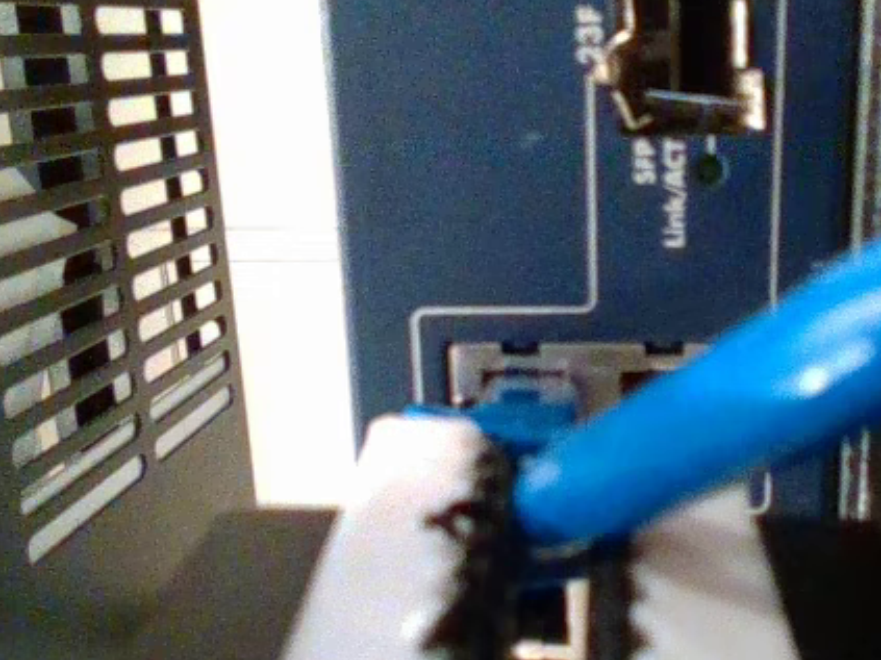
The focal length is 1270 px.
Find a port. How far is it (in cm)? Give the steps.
Pixel: (680, 71)
Edges: (607, 51), (750, 51)
Span in pixels = 750 - 607 = 143 px
Physical span ≈ 1.1 cm
Distance = focal length · physical span / span in pixels = 1270 · 1.1 / 143 = 9.8 cm
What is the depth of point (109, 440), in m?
0.40
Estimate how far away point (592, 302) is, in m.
0.11
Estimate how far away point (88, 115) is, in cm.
38.3
